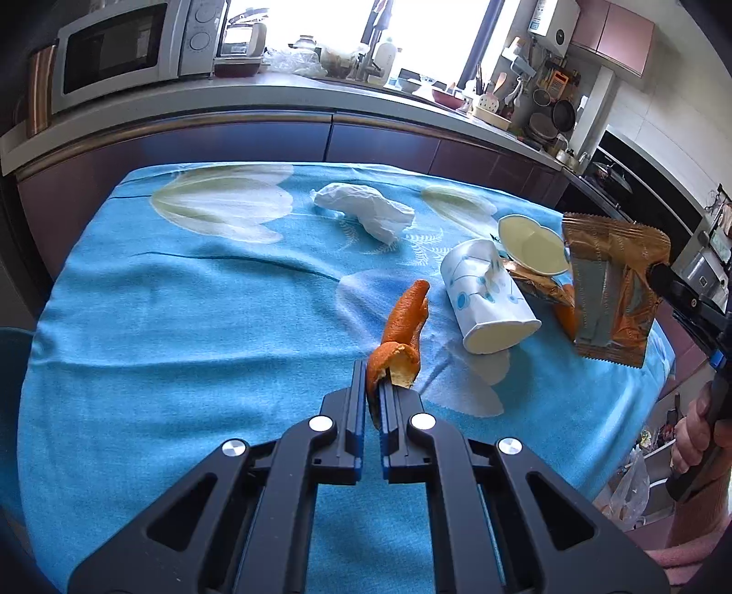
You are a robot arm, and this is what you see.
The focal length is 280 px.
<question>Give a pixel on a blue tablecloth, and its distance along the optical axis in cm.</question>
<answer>[183, 320], 14.6cm</answer>
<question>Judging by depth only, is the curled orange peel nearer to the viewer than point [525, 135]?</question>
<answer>Yes</answer>
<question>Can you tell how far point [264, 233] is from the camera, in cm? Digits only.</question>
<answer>22.1</answer>
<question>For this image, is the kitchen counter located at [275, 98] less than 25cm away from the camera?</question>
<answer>No</answer>
